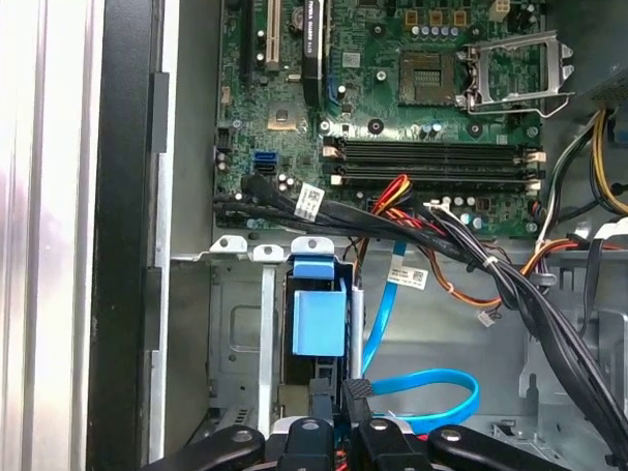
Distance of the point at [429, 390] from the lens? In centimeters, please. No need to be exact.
32 centimeters.
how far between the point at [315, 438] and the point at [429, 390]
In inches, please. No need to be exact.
10 inches.
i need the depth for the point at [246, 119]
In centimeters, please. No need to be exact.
31 centimeters.
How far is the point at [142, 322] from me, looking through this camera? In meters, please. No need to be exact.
0.15 meters.
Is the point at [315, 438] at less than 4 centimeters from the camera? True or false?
False.
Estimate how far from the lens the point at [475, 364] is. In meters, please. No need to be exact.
0.32 meters.
